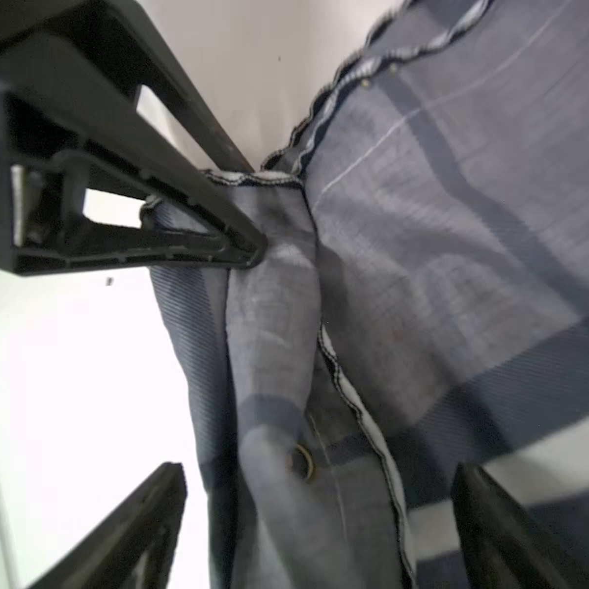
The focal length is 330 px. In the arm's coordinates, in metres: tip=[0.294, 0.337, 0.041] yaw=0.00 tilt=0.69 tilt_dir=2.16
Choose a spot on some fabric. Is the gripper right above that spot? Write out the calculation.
Fabric: at (513, 207)
Going straight down, the gripper lands at: (345, 445)
Gap right in the image ≈ 0.057 m
Gap up in the image ≈ 0.077 m
Image right, in the arm's axes = (cos(yaw), sin(yaw)) = (cos(0.00), sin(0.00)) = (1.000, 0.000)
Image up, in the arm's axes = (-sin(yaw), cos(yaw)) = (0.000, 1.000)
Move = gap right · image right + gap up · image up = 0.057 · (1.000, 0.000) + 0.077 · (0.000, 1.000) = (0.057, 0.077) m
New position = tip + move = (0.294, 0.337) + (0.057, 0.077) = (0.351, 0.414) m
Distance to move = √(0.057² + 0.077²) = 0.096 m
Lined up (within 0.02 m)? 0.096 ≥ 0.02, so no
